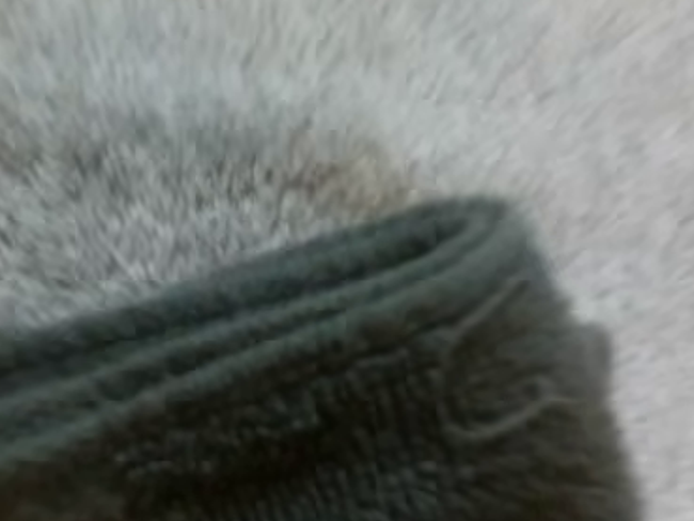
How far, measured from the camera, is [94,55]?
0.16 meters

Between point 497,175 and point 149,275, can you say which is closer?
point 149,275

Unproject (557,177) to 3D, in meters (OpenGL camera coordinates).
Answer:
(0.033, 0.013, -0.182)

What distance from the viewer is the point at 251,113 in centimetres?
16.9

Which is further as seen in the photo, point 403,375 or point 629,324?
point 629,324

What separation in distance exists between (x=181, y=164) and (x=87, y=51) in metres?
0.02

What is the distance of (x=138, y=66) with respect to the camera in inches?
6.51

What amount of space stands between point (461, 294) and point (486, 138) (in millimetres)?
55

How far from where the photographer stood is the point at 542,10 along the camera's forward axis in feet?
0.58

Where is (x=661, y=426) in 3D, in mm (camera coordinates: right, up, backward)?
(52, -28, -192)

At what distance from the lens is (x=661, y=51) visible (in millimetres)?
184

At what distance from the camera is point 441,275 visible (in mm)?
129

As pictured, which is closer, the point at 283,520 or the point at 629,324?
the point at 283,520

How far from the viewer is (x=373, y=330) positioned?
0.12m

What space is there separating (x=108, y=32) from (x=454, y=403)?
0.251 ft

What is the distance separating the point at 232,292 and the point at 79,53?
55 millimetres

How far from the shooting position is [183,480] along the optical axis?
12.0 centimetres

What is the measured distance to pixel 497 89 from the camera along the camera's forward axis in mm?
178

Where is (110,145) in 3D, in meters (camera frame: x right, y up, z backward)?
(-0.034, 0.017, -0.165)

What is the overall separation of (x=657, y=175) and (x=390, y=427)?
0.08m

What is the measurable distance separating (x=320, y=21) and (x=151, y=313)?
6.4 cm
